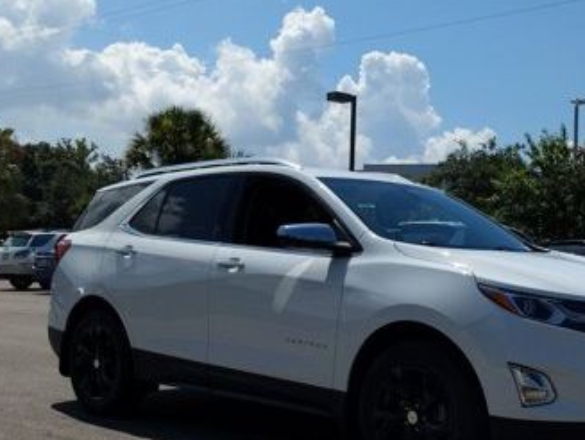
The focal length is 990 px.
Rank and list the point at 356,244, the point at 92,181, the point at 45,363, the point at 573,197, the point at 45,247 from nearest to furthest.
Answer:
the point at 356,244
the point at 45,363
the point at 573,197
the point at 45,247
the point at 92,181

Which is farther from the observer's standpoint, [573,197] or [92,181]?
[92,181]

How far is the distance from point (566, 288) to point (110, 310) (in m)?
3.59

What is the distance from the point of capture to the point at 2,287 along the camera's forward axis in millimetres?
30017

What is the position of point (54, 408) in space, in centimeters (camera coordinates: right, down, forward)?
(-179, 143, 771)

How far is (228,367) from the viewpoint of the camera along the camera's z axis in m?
6.28

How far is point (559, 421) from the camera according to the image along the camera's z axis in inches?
187

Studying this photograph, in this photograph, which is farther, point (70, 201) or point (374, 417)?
point (70, 201)

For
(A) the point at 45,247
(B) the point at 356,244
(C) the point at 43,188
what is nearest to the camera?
(B) the point at 356,244

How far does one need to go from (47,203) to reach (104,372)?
61.0 m

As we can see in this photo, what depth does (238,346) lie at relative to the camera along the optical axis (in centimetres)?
622

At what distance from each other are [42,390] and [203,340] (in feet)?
8.75

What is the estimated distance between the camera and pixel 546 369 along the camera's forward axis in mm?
4768

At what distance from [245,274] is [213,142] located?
34936 millimetres

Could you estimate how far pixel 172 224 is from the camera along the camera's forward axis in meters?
7.09

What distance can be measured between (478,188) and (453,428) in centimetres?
4457

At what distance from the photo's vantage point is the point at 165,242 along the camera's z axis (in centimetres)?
700

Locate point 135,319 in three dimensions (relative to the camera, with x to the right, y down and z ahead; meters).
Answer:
(-1.08, 0.69, 7.01)

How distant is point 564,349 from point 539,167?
18.6 metres

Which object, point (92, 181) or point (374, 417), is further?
point (92, 181)

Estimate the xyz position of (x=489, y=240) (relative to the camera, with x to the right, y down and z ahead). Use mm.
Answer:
(1229, 126, 6145)

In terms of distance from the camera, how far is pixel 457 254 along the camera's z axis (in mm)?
5411

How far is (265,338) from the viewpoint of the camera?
237 inches
